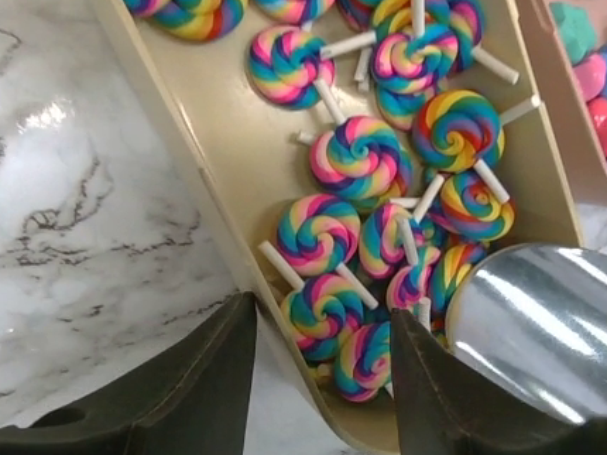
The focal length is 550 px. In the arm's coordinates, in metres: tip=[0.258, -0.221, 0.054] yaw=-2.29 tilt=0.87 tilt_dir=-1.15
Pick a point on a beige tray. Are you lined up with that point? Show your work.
Beige tray: at (230, 147)
Going straight down, the gripper lands at: (302, 311)
Offset right in the image ≈ -0.016 m
Offset up in the image ≈ 0.049 m
Image right, in the arm's axes = (cos(yaw), sin(yaw)) = (cos(-2.29), sin(-2.29)) = (-0.659, -0.752)
Image up, in the arm's axes = (-sin(yaw), cos(yaw)) = (0.752, -0.659)
Move = offset right × image right + offset up × image up = -0.016 × (-0.659, -0.752) + 0.049 × (0.752, -0.659) = (0.047, -0.020) m
Goal = tip + move = (0.258, -0.221) + (0.047, -0.020) = (0.305, -0.241) m
Length of the move = √(0.047² + (-0.020)²) = 0.051 m
Lined up (within 0.02 m)? 0.051 ≥ 0.02, so no
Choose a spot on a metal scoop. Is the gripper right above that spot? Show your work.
Metal scoop: at (589, 338)
Going straight down, the gripper lands at: (302, 311)
Offset right in the image ≈ 0.073 m
Offset up in the image ≈ -0.007 m
Image right, in the arm's axes = (cos(yaw), sin(yaw)) = (cos(-2.29), sin(-2.29)) = (-0.659, -0.752)
Image up, in the arm's axes = (-sin(yaw), cos(yaw)) = (0.752, -0.659)
Move = offset right × image right + offset up × image up = 0.073 × (-0.659, -0.752) + (-0.007) × (0.752, -0.659) = (-0.053, -0.050) m
Goal = tip + move = (0.258, -0.221) + (-0.053, -0.050) = (0.205, -0.271) m
Length of the move = √((-0.053)² + (-0.050)²) = 0.073 m
Lined up (within 0.02 m)? 0.073 ≥ 0.02, so no
